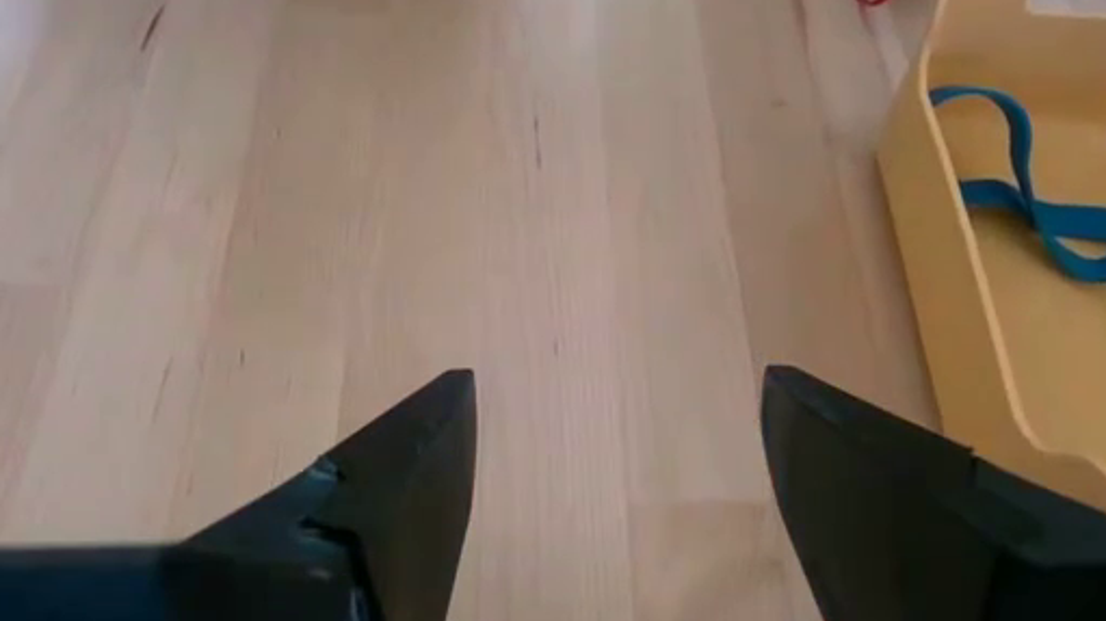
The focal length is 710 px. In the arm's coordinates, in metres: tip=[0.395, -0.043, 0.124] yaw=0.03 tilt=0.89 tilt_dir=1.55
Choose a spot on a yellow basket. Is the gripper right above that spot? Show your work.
Yellow basket: pixel (1081, 368)
Spot straight below the gripper: (550, 551)
Gap right in the image ≈ 0.190 m
Gap up in the image ≈ 0.062 m
Image right, in the arm's axes = (cos(yaw), sin(yaw)) = (cos(0.03), sin(0.03)) = (1.000, 0.030)
Image up, in the arm's axes = (-sin(yaw), cos(yaw)) = (-0.030, 1.000)
Move = gap right × image right + gap up × image up = 0.190 × (1.000, 0.030) + 0.062 × (-0.030, 1.000) = (0.188, 0.068) m
Target = tip + move = (0.395, -0.043) + (0.188, 0.068) = (0.583, 0.025) m
Distance to move = √(0.188² + 0.068²) = 0.200 m
Lined up (within 0.02 m)? 0.200 ≥ 0.02, so no
